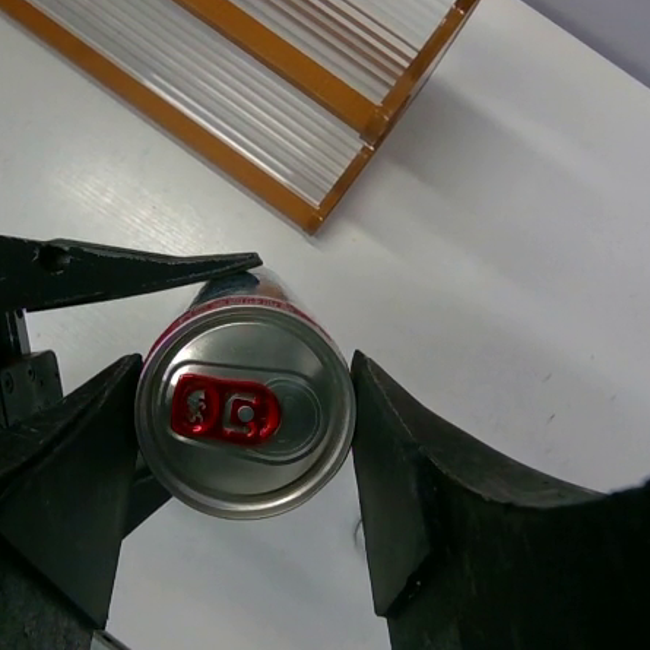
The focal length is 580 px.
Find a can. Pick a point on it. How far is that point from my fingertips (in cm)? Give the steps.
Where the fingertips would meet: at (244, 367), depth ≈ 14.9 cm
Can: at (246, 393), depth ≈ 12.8 cm
Ahead = object depth − fingertip depth = 12.8 − 14.9 = -2.1 cm
Right of the fingertips ≈ 0.1 cm
Down from the fingertips ≈ 0.3 cm
Distance = √(ahead² + right² + down²) = √((-2.1)² + 0.1² + 0.3²) = 2.1 cm
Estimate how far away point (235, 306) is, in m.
0.129
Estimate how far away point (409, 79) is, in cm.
36.4
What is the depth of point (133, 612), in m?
0.482
